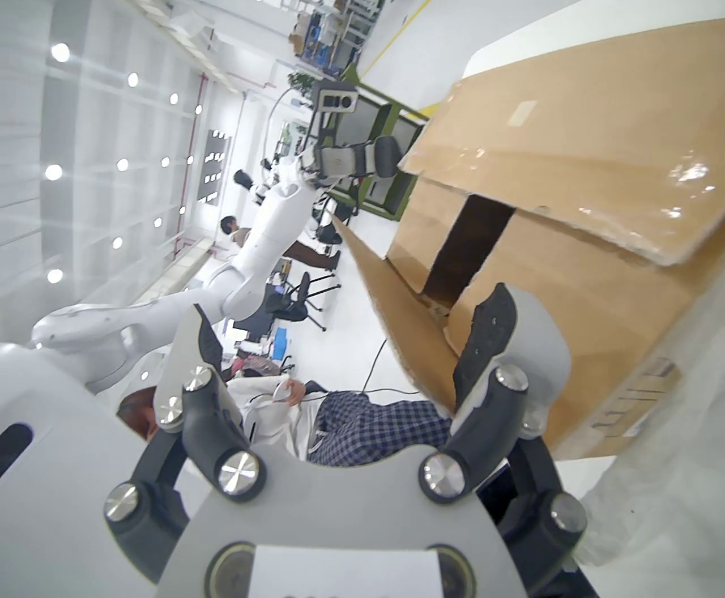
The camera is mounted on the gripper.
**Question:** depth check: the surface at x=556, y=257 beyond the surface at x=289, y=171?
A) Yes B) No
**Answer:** B

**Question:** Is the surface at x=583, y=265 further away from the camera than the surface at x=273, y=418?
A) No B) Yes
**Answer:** A

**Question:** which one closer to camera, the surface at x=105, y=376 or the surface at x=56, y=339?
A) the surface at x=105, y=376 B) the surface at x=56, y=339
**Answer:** B

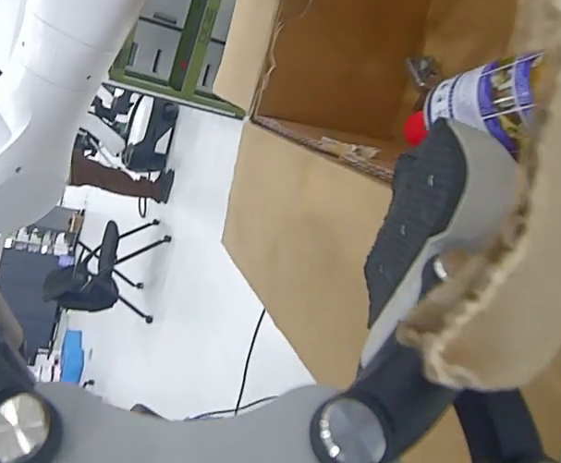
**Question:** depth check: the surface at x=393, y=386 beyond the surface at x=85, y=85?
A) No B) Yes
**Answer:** A

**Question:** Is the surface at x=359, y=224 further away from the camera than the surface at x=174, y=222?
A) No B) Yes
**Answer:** A

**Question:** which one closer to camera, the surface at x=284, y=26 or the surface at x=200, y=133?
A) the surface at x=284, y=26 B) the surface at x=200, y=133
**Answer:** A

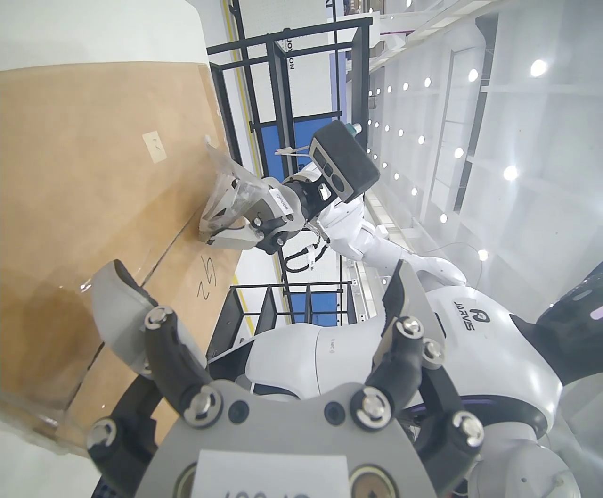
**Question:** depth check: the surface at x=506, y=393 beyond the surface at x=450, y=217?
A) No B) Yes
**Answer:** A

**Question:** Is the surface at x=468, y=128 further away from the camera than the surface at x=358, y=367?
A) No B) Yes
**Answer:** B

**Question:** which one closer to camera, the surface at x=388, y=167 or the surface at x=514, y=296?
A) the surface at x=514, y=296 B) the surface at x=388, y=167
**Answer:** A

